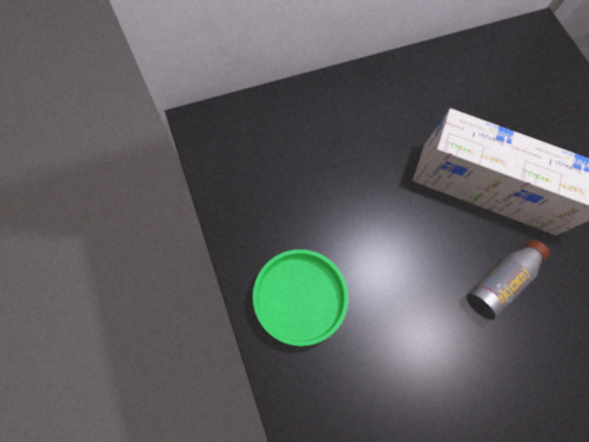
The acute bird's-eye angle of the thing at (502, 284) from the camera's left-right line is 40°.
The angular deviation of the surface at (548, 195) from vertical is 1°.
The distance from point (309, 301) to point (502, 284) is 0.25 m.
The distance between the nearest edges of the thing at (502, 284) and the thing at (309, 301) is 0.16 m.
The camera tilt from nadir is 20°.
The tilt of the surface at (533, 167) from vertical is 90°.
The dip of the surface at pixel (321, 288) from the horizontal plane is 0°.
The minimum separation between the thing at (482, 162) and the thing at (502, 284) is 0.03 m.
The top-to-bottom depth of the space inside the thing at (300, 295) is 0.02 m.
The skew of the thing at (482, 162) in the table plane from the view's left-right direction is 22°.
